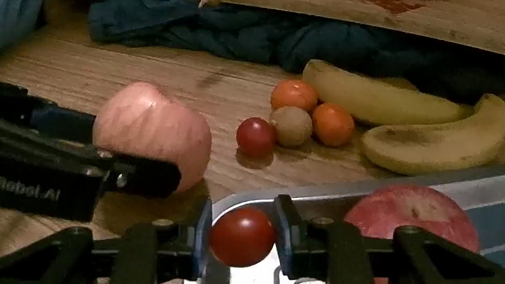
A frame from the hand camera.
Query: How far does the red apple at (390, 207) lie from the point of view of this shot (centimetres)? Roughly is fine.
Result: 15 centimetres
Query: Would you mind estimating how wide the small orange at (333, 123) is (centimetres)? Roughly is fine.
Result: 3 centimetres
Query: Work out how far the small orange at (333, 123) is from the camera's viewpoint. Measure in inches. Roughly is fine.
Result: 10 inches
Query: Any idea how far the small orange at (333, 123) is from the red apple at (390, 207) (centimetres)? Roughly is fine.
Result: 10 centimetres
